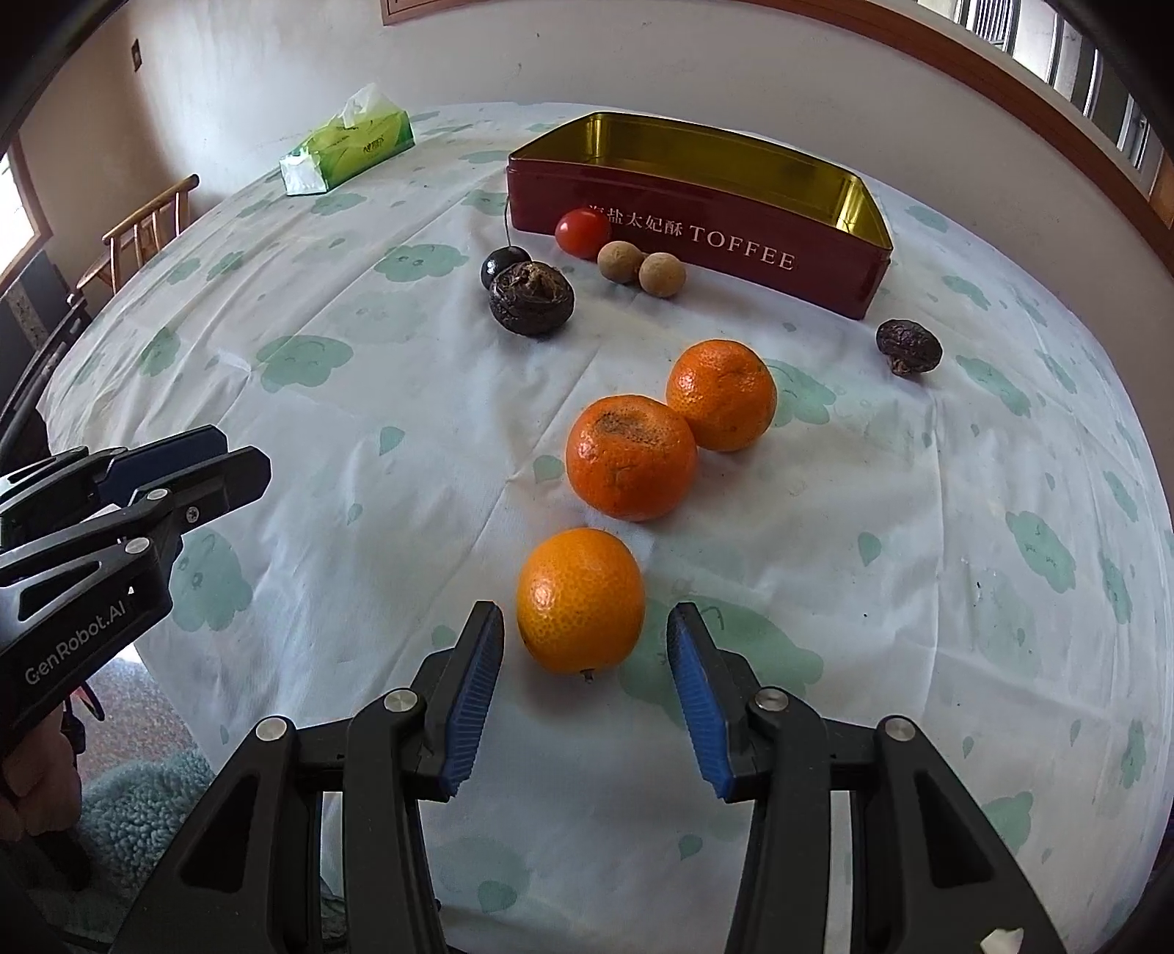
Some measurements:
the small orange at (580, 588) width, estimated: 0.033 m
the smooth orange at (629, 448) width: 0.040 m
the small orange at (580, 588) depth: 0.107 m
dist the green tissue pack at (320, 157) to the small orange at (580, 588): 0.491 m
